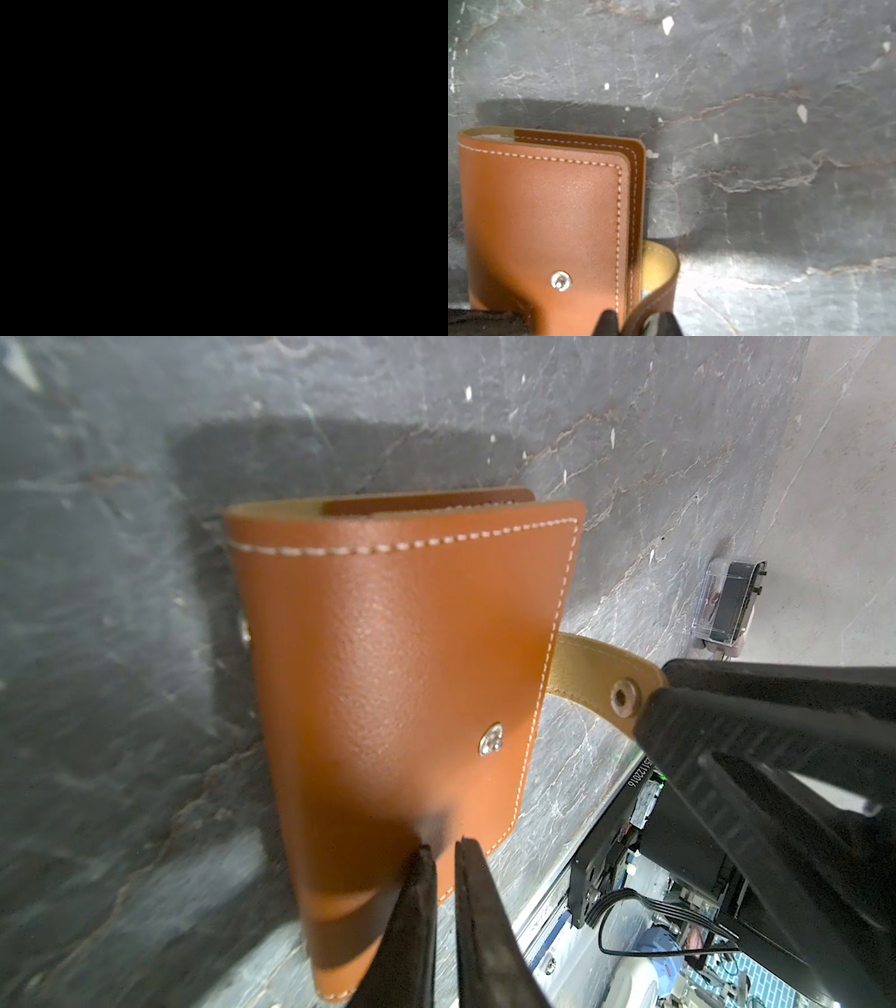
Question: Looking at the gripper, is the card holder at 544,229 off to its left or its right?
(A) right (B) left
Answer: B

Question: What is the forward (approach-axis) distance from the jaw tips to the card holder at 544,229?
(A) 0.06 m (B) 0.03 m
Answer: B

